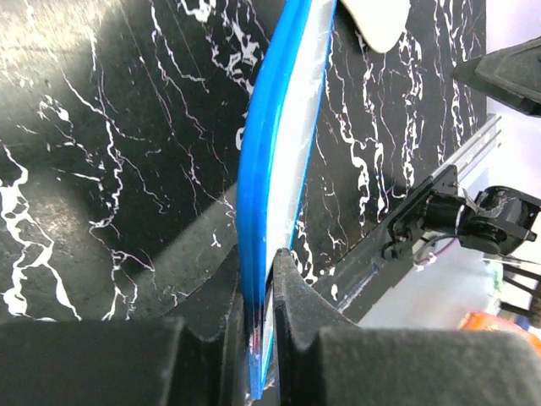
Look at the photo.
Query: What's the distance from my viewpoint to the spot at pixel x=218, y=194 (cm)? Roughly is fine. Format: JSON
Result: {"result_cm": 33}
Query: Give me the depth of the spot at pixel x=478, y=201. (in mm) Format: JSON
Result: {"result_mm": 511}
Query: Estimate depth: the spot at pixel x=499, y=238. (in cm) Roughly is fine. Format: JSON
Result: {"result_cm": 49}
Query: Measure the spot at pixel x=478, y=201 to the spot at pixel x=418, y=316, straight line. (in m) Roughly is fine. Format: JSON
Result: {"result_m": 0.27}
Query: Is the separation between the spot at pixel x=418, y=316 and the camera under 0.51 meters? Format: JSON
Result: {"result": false}
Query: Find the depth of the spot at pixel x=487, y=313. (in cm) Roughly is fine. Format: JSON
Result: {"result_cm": 94}
